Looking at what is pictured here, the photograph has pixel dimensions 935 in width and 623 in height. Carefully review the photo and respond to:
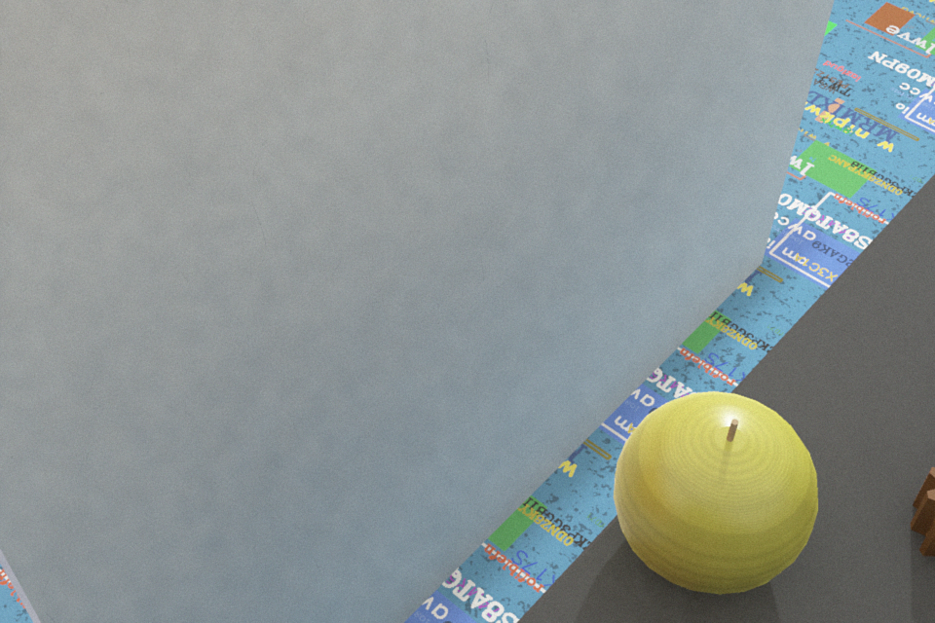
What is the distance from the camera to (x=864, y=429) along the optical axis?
51.6 cm

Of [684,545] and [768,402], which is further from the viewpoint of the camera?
[768,402]

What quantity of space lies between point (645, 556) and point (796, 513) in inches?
2.18

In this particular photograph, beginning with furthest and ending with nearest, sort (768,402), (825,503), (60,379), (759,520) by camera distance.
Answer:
1. (60,379)
2. (768,402)
3. (825,503)
4. (759,520)

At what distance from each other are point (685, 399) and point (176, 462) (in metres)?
0.506

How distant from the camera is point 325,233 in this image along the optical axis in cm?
86.0

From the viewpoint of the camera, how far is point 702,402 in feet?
1.464

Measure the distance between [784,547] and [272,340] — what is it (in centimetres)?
51.8

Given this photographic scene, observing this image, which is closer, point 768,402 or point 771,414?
point 771,414

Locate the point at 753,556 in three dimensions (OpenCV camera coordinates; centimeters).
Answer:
(9.8, 8.4, 42.4)

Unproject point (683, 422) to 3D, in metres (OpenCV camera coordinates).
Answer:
(0.076, 0.040, 0.438)

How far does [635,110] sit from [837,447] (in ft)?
2.247

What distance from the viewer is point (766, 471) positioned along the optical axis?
0.425 metres

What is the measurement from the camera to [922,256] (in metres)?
0.582

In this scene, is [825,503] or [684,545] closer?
[684,545]

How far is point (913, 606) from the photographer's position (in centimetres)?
46.4

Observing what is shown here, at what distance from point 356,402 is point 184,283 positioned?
0.286 m

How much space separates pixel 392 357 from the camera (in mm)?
1033

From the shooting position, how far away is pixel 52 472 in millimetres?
765

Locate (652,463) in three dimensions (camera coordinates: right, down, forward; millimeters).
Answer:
(65, 54, 435)

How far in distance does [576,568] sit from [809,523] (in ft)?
0.297

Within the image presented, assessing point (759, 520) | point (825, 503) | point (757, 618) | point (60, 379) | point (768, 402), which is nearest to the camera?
point (759, 520)

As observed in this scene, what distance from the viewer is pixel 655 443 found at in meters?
0.438
